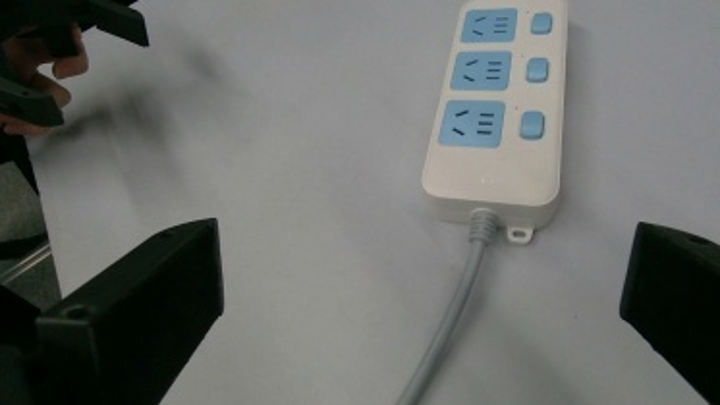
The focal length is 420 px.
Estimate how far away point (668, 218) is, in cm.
21.3
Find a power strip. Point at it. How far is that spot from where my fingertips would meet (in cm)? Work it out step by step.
Where the fingertips would meet: at (410, 224), depth ≈ 11.2 cm
Power strip: at (493, 155), depth ≈ 22.4 cm
Ahead = object depth - fingertip depth = 22.4 - 11.2 = 11.2 cm
Right of the fingertips ≈ 5.3 cm
Down from the fingertips ≈ -3.1 cm
Straight-line distance = sqrt(ahead^2 + right^2 + down^2) = sqrt(11.2^2 + 5.3^2 + (-3.1)^2) = 12.8 cm
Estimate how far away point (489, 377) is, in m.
0.20
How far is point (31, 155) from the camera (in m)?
0.38
